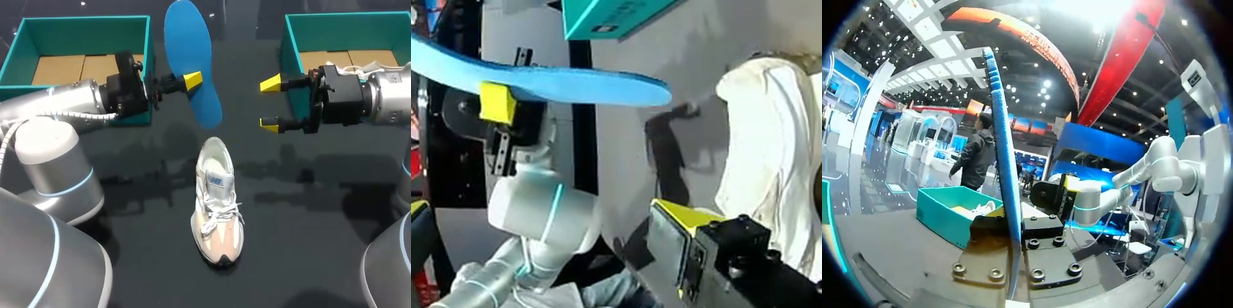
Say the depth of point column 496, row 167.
approx. 28.3 cm

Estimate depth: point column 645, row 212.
approx. 70.5 cm

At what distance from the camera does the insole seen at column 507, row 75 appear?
approx. 19.3 cm

